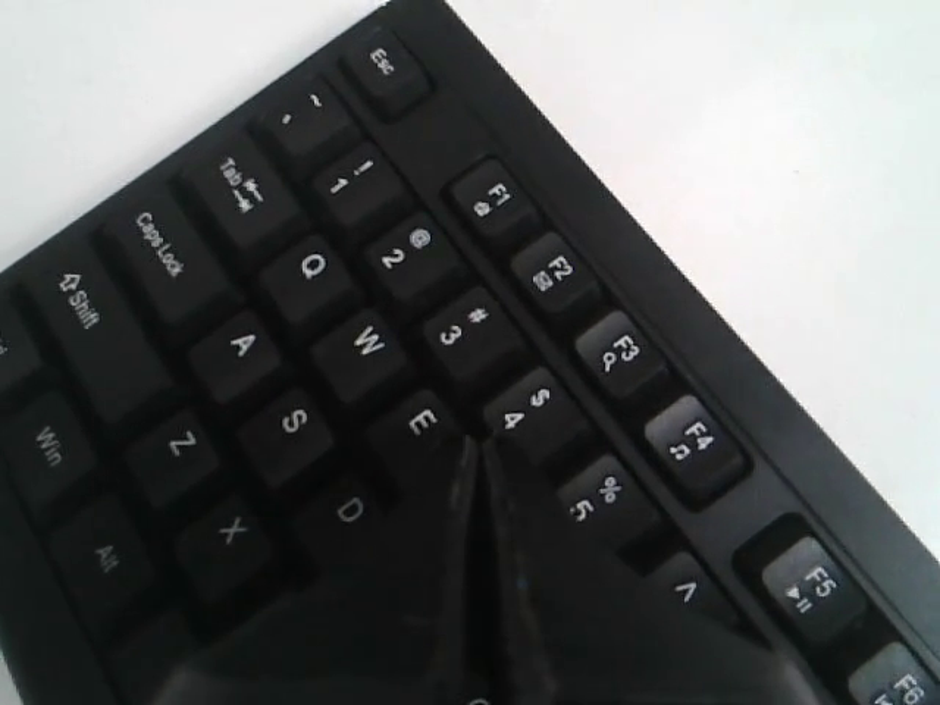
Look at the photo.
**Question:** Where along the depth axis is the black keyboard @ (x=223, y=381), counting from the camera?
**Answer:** 0.136 m.

